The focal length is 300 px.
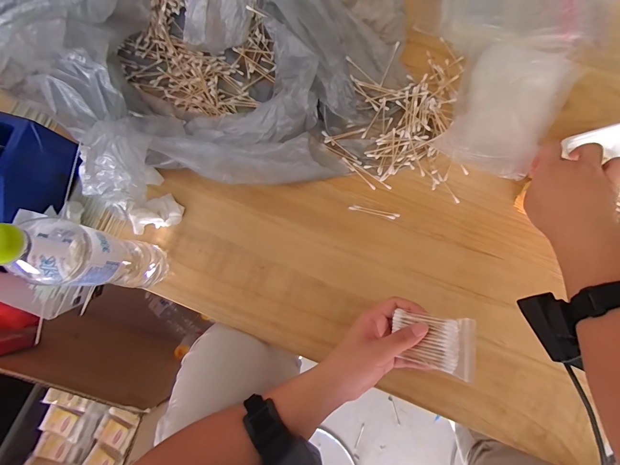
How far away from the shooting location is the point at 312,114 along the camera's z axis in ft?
1.409

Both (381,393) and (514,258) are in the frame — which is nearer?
(514,258)

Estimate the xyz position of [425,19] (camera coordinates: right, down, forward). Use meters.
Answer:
(0.195, -0.359, 0.498)

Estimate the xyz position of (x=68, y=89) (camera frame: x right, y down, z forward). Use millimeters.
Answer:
(-325, -193, 398)

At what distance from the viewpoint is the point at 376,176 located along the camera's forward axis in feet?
1.510

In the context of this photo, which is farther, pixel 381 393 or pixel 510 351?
pixel 381 393

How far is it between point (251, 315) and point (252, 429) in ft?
0.499

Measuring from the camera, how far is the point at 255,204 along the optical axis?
18.34 inches

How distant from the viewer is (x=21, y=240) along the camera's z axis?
0.759 ft

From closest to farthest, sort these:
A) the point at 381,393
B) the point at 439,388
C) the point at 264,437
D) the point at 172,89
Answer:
the point at 264,437
the point at 439,388
the point at 172,89
the point at 381,393

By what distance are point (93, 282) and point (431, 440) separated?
97.8cm

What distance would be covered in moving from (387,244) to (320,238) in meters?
0.101

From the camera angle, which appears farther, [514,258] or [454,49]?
[454,49]

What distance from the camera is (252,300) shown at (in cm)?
44.0

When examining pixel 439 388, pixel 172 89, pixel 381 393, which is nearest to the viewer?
pixel 439 388

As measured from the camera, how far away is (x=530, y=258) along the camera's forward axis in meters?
0.418

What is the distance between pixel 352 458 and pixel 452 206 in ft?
2.633

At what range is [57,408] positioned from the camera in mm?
555

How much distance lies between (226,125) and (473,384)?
49.2 cm

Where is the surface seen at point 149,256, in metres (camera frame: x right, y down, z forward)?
(-0.220, 0.033, 0.407)

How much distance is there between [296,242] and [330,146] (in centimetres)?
16.1

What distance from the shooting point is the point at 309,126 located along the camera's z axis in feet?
1.440

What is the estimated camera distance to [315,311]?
17.30 inches
